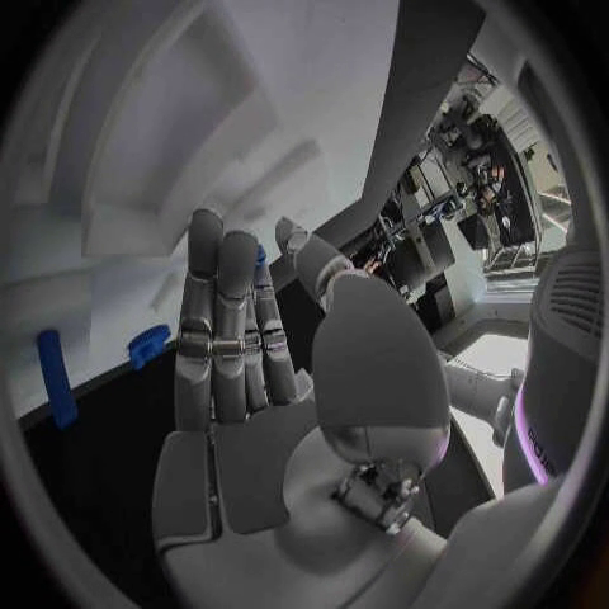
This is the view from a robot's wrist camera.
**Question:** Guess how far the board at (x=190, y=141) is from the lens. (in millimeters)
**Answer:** 44 millimeters.

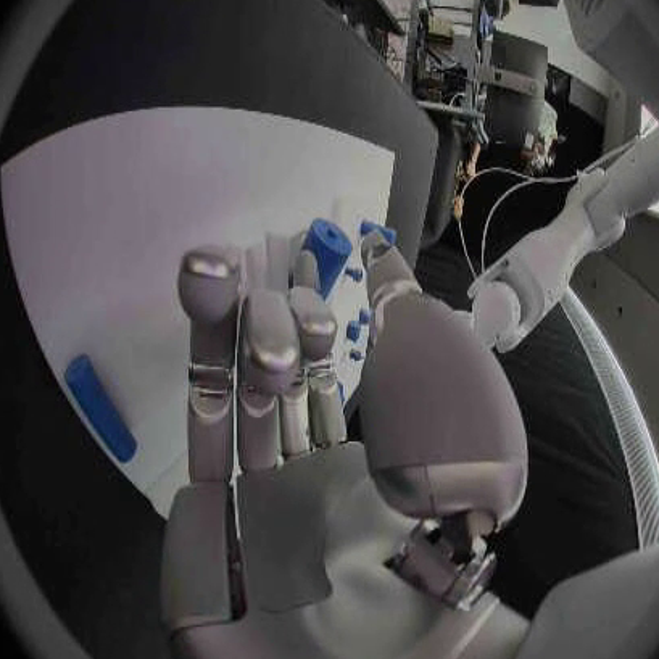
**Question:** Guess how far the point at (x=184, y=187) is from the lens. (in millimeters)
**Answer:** 83 millimeters.

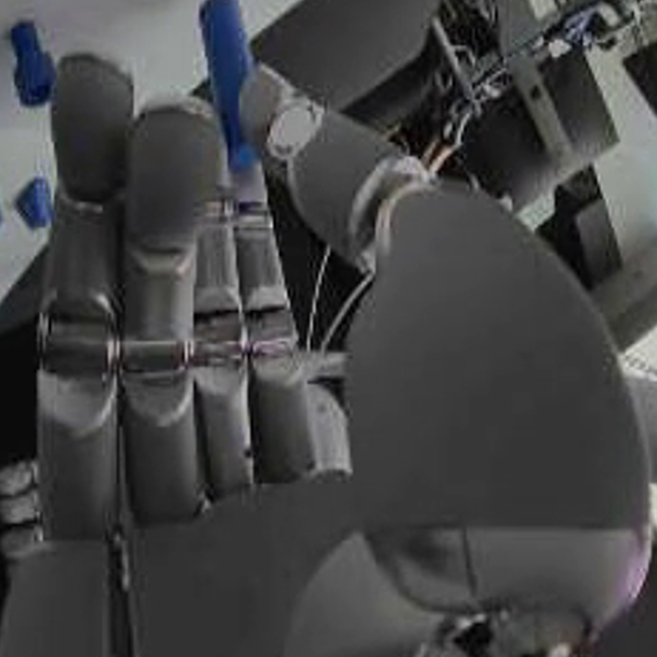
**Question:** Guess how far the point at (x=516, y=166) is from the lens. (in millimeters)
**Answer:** 1111 millimeters.

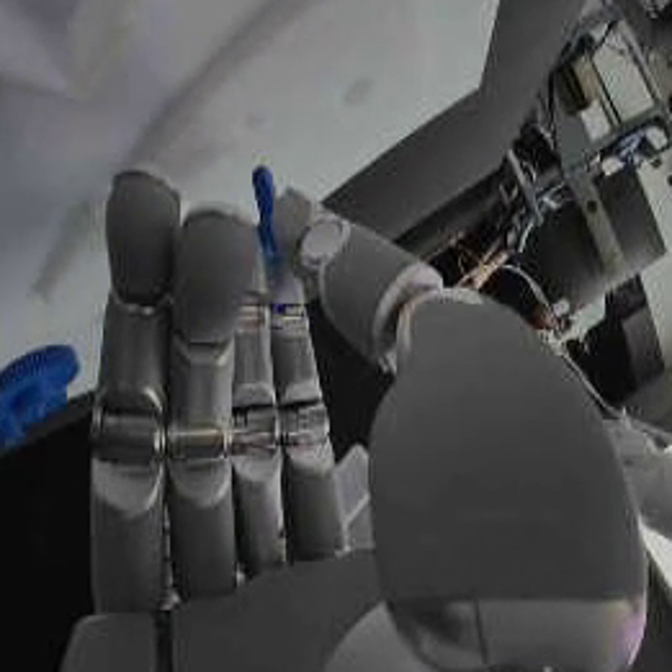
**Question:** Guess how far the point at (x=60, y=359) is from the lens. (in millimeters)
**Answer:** 170 millimeters.

